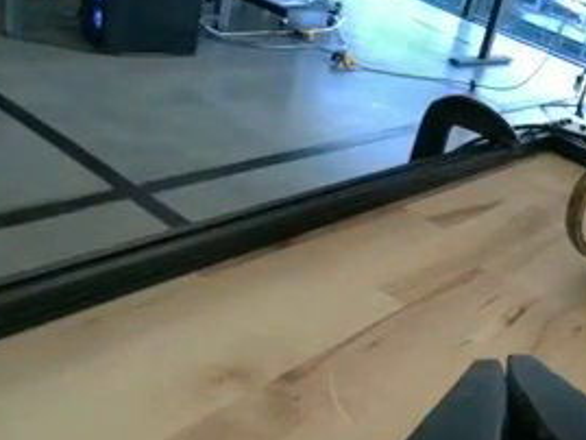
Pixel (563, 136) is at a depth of 0.78 m.
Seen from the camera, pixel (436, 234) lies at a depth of 0.53 m.
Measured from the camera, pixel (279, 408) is 0.34 m away.
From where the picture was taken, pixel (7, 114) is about 2.86 m away.
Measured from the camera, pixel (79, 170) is 2.57 m away.
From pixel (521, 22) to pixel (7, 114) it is 3.54 m.
